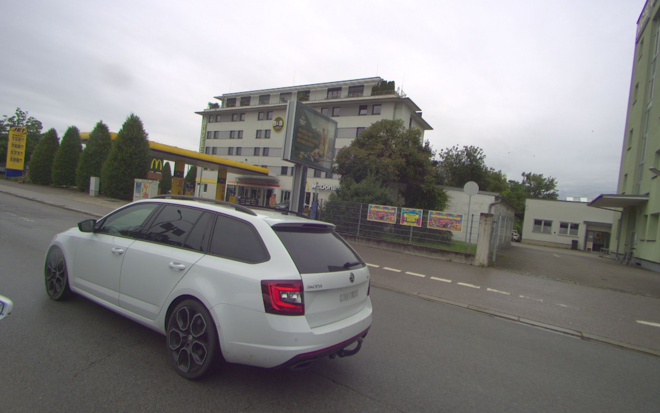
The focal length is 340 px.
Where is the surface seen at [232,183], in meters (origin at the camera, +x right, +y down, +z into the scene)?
(-16.48, -5.21, 56.63)

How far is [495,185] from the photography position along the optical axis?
41778 millimetres

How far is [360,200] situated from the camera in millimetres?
14161

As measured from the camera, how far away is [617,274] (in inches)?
523

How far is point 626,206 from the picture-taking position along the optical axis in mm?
24135

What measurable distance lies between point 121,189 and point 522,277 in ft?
84.5

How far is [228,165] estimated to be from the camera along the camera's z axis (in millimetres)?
42701

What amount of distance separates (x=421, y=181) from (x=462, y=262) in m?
6.96

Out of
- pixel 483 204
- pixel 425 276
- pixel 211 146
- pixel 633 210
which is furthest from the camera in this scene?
pixel 211 146

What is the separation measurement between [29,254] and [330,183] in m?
40.8

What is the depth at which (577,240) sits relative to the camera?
124ft

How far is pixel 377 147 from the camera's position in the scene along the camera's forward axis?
17.3 meters

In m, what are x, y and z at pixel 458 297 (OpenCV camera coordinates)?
(2.86, 1.76, 7.62)

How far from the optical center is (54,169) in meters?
32.6

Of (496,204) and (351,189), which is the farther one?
(496,204)

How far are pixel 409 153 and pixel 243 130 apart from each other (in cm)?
4466

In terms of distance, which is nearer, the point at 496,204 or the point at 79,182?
the point at 496,204

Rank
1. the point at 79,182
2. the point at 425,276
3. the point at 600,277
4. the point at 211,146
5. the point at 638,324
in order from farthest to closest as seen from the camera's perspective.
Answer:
the point at 211,146, the point at 79,182, the point at 600,277, the point at 425,276, the point at 638,324

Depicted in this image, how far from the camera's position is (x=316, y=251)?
2523mm

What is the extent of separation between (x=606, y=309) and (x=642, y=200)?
17.6 meters

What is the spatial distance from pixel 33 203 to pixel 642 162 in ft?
121

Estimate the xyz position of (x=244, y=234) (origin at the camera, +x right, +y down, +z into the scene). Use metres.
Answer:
(-0.73, 0.15, 2.84)

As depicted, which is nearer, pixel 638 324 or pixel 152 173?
pixel 638 324
